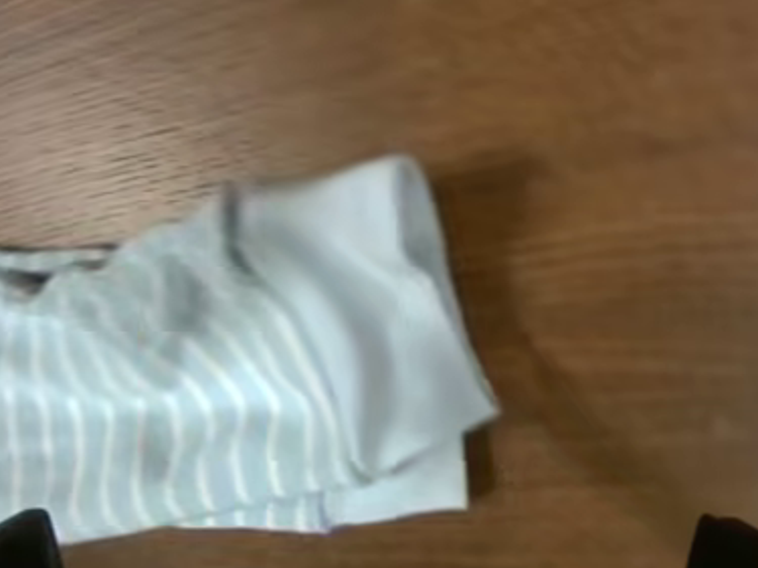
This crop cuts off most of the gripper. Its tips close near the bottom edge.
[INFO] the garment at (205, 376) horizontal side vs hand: Left.
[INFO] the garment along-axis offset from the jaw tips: 7 cm.
